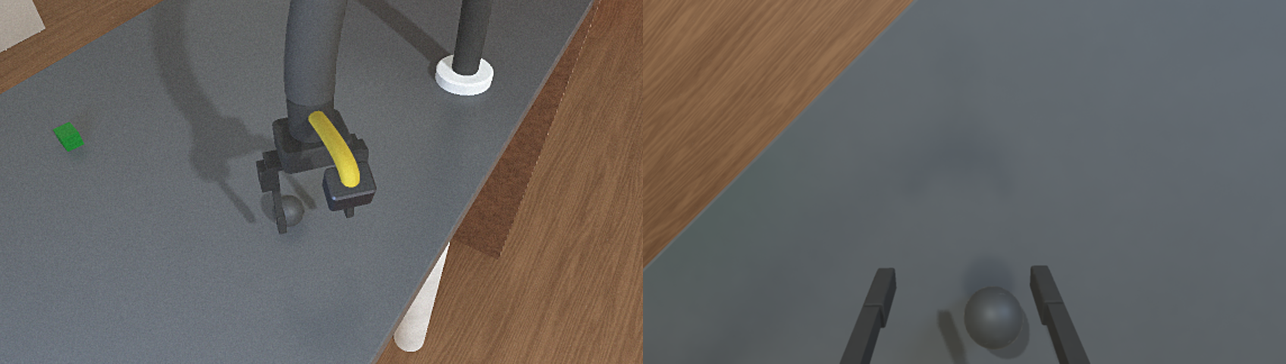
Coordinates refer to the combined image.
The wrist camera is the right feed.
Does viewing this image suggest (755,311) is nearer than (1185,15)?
No

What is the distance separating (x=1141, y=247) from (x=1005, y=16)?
177 millimetres

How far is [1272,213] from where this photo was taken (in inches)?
9.51

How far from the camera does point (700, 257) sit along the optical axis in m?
0.243

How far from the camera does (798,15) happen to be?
1.044m

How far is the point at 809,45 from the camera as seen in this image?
1.070 meters

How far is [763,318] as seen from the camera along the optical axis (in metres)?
0.260

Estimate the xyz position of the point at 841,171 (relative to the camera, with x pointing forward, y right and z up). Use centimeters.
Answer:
(22.6, -7.8, 0.6)

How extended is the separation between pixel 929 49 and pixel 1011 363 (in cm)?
23.7

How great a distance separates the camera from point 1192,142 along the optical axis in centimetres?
22.4

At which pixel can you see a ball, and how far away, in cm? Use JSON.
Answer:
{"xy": [993, 318], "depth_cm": 22.1}

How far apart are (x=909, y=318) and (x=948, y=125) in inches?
5.72

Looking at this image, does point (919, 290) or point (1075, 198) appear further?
point (919, 290)

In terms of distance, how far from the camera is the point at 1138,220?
24.1 centimetres

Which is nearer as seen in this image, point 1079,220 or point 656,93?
point 1079,220

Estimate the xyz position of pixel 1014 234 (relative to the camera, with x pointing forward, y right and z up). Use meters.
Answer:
(0.242, 0.034, -0.035)

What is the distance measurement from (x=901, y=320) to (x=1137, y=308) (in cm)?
17.4

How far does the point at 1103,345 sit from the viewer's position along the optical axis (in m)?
0.274
